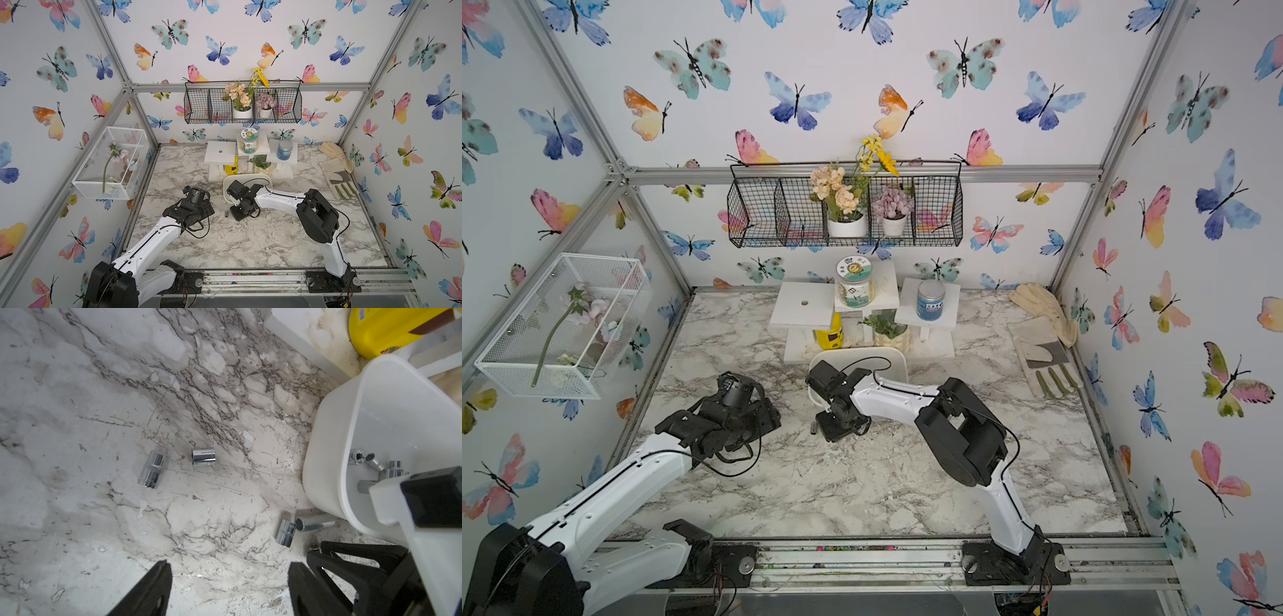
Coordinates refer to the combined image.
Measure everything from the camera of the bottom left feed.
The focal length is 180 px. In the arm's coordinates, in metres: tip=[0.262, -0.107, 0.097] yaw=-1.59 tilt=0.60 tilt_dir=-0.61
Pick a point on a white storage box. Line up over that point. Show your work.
White storage box: pixel (371, 417)
Going straight down, the gripper lands at: (197, 525)
Offset right in the picture ~ 0.238 m
Offset up in the picture ~ 0.120 m
Picture right, in the arm's axes = (cos(yaw), sin(yaw)) = (cos(-1.59), sin(-1.59)) = (-0.019, -1.000)
Picture up, in the arm's axes = (-sin(yaw), cos(yaw)) = (1.000, -0.019)
Move = offset right * picture right + offset up * picture up = 0.238 * (-0.019, -1.000) + 0.120 * (1.000, -0.019) = (0.115, -0.240) m
Goal = tip + move = (0.262, -0.107) + (0.115, -0.240) = (0.377, -0.347) m
Length of the move = sqrt(0.115**2 + (-0.240)**2) = 0.266 m
Lined up before moving (within 0.02 m)? 0.266 >= 0.02, so no
